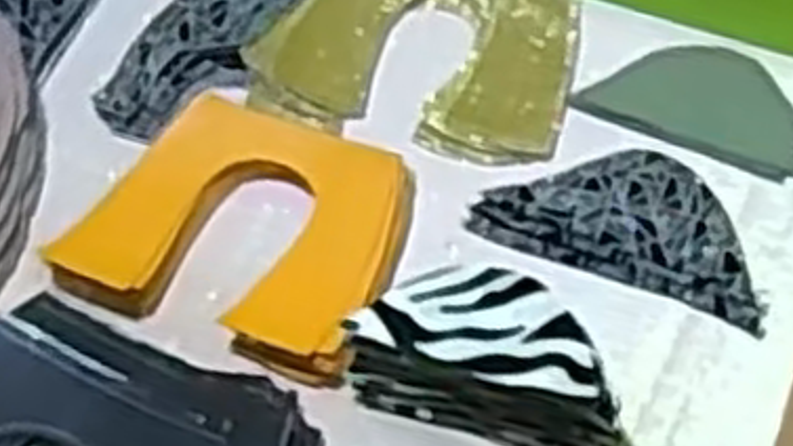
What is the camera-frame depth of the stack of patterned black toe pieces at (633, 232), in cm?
72.5
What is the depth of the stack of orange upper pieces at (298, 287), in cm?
72.2
